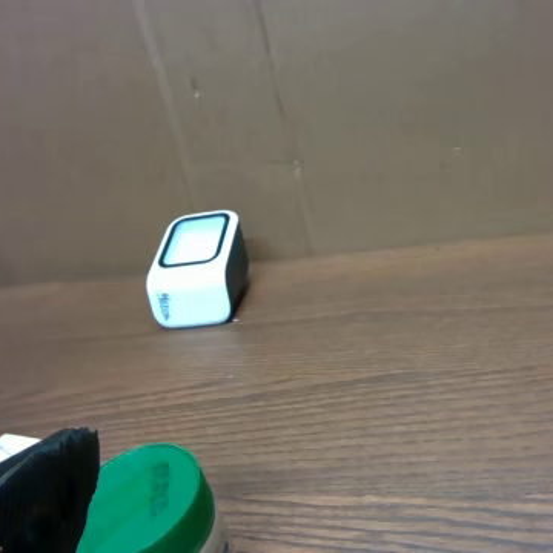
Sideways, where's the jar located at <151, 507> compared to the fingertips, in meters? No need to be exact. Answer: Left: 0.08 m.
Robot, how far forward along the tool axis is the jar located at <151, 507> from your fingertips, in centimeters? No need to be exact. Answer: Approx. 8 cm.
